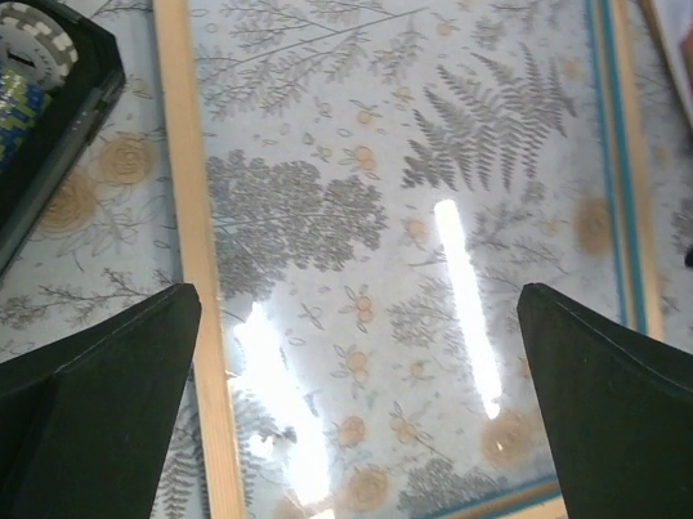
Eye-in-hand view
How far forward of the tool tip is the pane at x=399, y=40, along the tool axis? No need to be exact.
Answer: 10 in.
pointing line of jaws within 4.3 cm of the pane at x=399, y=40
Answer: No.
